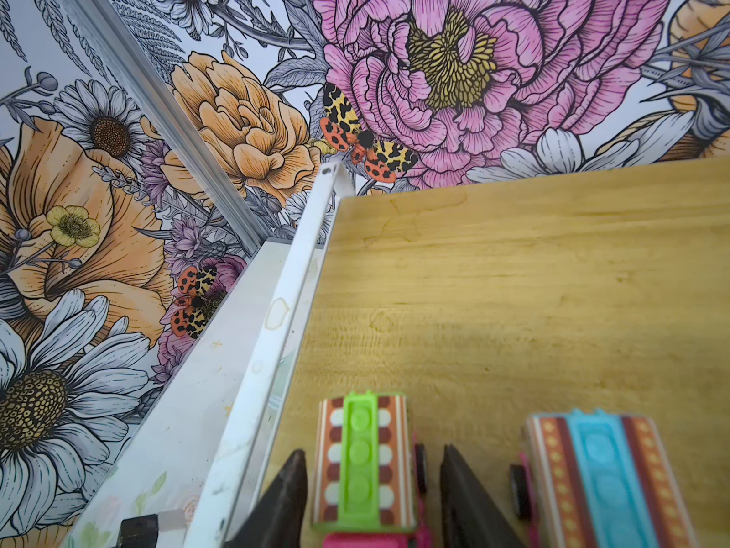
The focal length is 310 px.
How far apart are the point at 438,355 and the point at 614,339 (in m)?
0.061

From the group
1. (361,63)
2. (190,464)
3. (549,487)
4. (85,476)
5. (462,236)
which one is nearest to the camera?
(549,487)

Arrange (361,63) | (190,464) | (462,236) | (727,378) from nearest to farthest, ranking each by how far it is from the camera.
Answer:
(727,378) < (462,236) < (361,63) < (190,464)

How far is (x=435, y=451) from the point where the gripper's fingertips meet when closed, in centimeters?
2.3

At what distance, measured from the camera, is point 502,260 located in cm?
13.5

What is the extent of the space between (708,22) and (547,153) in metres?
0.144

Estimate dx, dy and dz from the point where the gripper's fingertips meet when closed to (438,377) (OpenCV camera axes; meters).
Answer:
(0.026, -0.018, 0.021)

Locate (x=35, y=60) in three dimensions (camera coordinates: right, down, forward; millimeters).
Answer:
(-425, -259, 425)

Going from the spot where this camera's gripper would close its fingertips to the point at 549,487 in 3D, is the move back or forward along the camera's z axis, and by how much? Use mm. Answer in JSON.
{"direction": "back", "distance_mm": 30}

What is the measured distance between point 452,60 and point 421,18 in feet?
0.164

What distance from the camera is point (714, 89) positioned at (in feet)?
0.897

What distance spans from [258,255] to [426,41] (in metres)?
0.526

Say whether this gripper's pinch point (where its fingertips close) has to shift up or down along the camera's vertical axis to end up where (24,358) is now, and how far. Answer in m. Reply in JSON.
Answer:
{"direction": "down", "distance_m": 0.056}

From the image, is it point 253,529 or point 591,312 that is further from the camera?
point 591,312

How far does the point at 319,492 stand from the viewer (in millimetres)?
71

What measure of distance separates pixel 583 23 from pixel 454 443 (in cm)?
35.9

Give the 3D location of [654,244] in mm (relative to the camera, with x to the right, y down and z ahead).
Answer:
(117, -11, 121)

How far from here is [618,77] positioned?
29.5 centimetres

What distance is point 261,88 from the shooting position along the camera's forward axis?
46.9cm

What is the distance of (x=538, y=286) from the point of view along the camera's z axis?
123 mm

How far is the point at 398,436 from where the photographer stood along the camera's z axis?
0.240 ft

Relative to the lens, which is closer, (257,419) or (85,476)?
(257,419)

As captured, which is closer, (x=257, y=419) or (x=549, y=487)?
(x=549, y=487)

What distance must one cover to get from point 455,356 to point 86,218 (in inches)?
23.62

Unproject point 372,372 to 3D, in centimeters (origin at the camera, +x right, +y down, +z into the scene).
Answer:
(0.3, 3.7, 12.1)

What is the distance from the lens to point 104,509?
0.464m

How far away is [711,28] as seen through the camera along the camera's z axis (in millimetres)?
251
